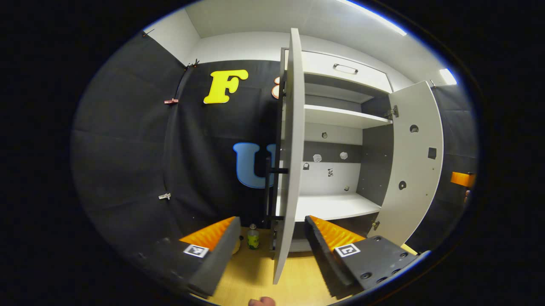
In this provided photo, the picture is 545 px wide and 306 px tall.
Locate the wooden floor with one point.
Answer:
[251, 272]

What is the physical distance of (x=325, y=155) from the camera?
71.8 cm

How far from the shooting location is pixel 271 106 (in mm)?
800

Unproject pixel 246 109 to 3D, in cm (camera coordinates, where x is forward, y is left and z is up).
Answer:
(79.1, 15.4, 32.0)

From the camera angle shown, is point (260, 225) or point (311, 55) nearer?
point (311, 55)

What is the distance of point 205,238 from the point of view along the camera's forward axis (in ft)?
0.28

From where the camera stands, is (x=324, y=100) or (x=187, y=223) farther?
(x=187, y=223)

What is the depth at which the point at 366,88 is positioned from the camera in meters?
0.42

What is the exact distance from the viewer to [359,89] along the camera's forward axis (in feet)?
1.48

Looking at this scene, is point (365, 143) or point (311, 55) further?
point (365, 143)

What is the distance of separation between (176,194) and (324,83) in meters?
1.13

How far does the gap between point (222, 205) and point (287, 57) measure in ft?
3.28

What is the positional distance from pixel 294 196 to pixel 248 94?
81.2 centimetres

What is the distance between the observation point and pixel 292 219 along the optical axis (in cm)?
18.2

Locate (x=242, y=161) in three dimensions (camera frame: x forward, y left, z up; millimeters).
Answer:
(808, 171, -44)

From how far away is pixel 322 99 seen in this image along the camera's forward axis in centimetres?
67.9

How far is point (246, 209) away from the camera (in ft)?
2.72

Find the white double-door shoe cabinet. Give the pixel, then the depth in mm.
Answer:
(340, 117), 482 mm

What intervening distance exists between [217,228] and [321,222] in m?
0.11

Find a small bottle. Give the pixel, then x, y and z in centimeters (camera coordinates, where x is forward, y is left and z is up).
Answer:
[253, 236], at (55.3, 8.6, -45.8)
